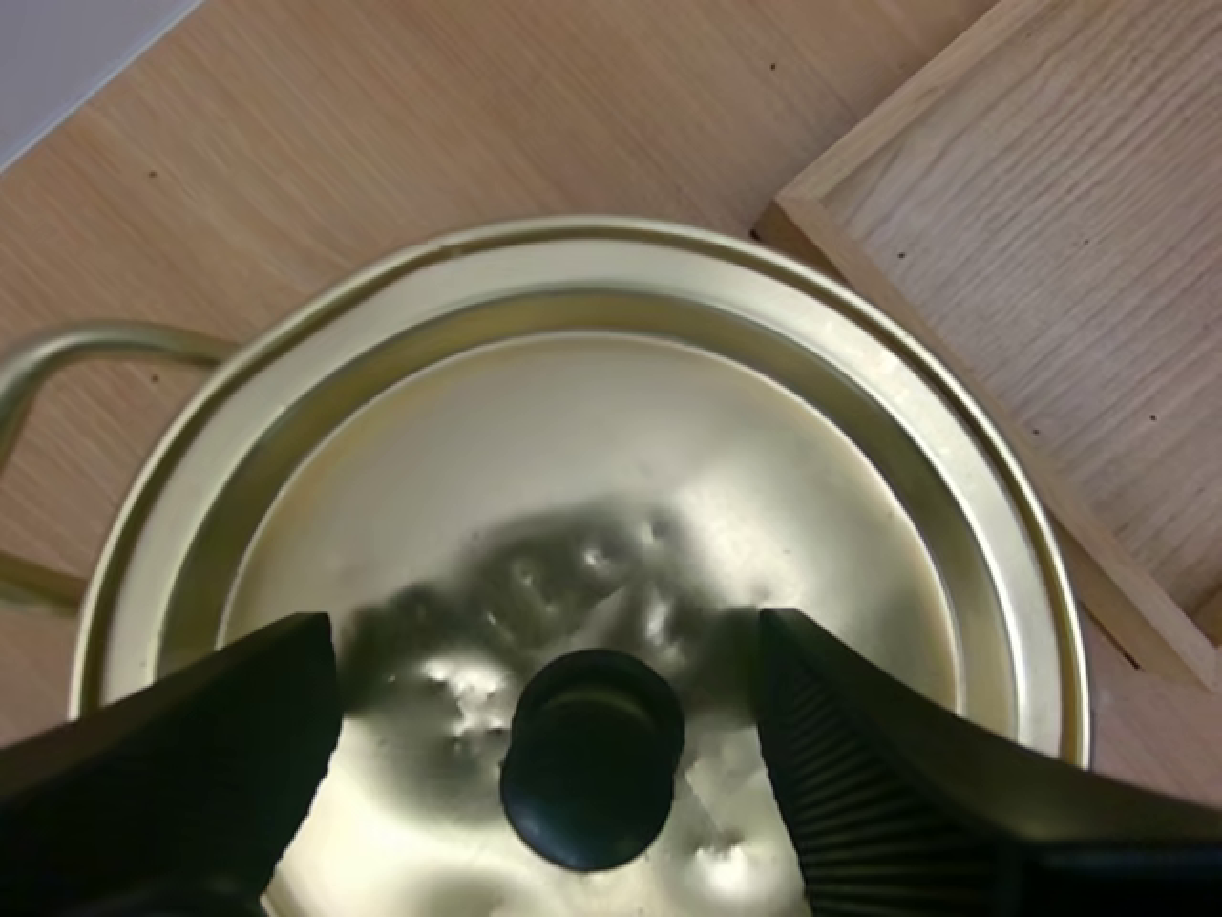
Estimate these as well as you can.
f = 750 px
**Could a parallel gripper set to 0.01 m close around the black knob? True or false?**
false

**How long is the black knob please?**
0.033 m

